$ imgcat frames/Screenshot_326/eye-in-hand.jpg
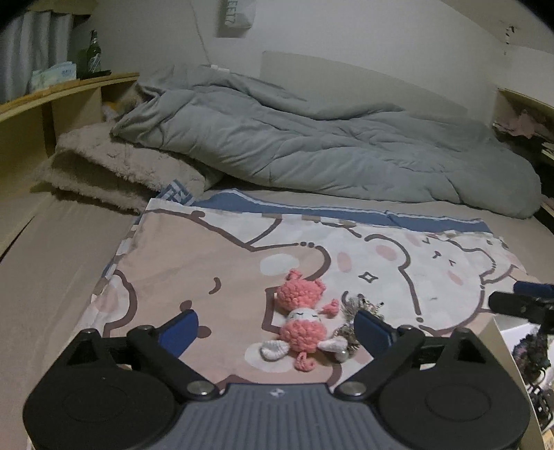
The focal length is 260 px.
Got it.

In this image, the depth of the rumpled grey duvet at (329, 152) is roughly 0.674 meters.
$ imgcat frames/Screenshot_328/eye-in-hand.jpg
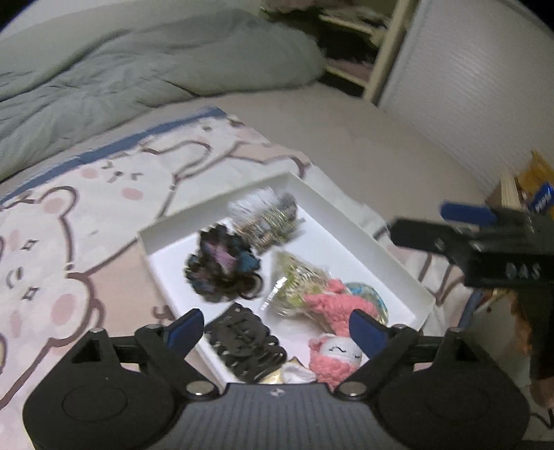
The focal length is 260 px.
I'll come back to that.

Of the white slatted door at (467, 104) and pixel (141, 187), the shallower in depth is pixel (141, 187).
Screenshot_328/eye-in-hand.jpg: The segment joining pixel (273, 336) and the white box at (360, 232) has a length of 0.199 meters.
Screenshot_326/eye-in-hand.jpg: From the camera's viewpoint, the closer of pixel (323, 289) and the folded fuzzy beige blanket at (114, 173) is pixel (323, 289).
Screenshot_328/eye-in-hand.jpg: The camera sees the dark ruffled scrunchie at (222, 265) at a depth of 0.289 meters.
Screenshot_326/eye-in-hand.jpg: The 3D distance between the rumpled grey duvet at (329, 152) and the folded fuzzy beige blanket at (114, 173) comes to 0.554 meters.
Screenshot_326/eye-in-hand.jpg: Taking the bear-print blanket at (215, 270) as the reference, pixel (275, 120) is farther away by 0.312 meters.
